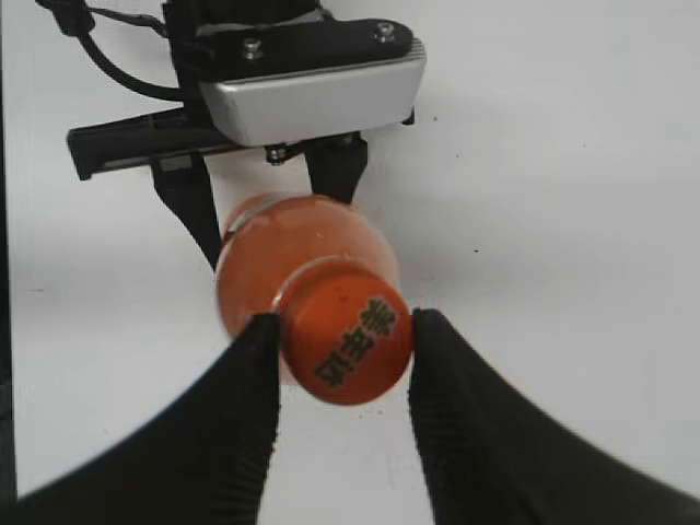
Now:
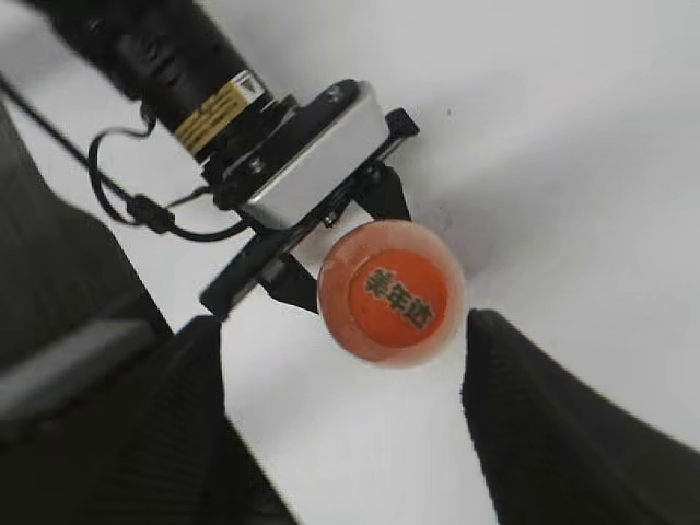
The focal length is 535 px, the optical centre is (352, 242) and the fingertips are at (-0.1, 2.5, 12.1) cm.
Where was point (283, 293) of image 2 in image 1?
[173, 197]
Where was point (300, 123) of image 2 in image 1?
[328, 38]
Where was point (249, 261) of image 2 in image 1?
[155, 138]
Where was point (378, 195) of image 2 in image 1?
[333, 161]
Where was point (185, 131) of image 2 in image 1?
out of view
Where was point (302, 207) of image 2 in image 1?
[272, 135]
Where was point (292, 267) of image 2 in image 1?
[199, 175]
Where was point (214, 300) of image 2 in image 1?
[84, 149]
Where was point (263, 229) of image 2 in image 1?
[201, 118]
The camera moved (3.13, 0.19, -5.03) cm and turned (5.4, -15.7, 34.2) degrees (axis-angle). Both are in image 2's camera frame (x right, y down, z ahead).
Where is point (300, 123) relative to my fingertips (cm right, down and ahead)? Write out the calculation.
Same point in image 1: (328, 38)
Lens distortion: small
Corrected for the turn = (328, 38) rotated by (-5.4, 15.7, -34.2) degrees = (372, 97)
Shift in x = 372 − 300 = 72 px
Pixels from centre = 372 − 352 = 20 px
Depth = (focal length × move right − pixels from centre × move ahead) / shift = (535 × 3.13 − 20 × (-5.03)) / 72 = (1674.55 − (-100.6)) / 72 = 1775.15 / 72 = 24.7 cm
Right of the camera = (x − centre x) × depth / focal length = (300 − 352) × 24.7 / 535 = -2.4 cm
Down from the camera = (y − centre y) × depth / focal length = (123 − 242) × 24.7 / 535 = -5.5 cm
Offset = (right, down, depth) − fingertips = (-2.4, -5.5, 24.7) − (-0.1, 2.5, 12.1) = (-2.3, -8.0, 12.6) cm
Between the fingers? no
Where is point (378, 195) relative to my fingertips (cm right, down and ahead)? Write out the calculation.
Same point in image 1: (333, 161)
Lens distortion: small
Corrected for the turn = (333, 161) rotated by (-5.4, 15.7, -34.2) degrees = (444, 190)
Shift in x = 444 − 378 = 66 px
Pixels from centre = 444 − 352 = 92 px
Depth = (focal length × move right − pixels from centre × move ahead) / shift = (535 × 3.13 − 92 × (-5.03)) / 66 = (1674.55 − (-462.76)) / 66 = 2137.31 / 66 = 32.4 cm
Right of the camera = (x − centre x) × depth / focal length = (378 − 352) × 32.4 / 535 = 1.6 cm
Down from the camera = (y − centre y) × depth / focal length = (195 − 242) × 32.4 / 535 = -2.8 cm
Offset = (right, down, depth) − fingertips = (1.6, -2.8, 32.4) − (-0.1, 2.5, 12.1) = (1.7, -5.3, 20.3) cm
Between the fingers? no
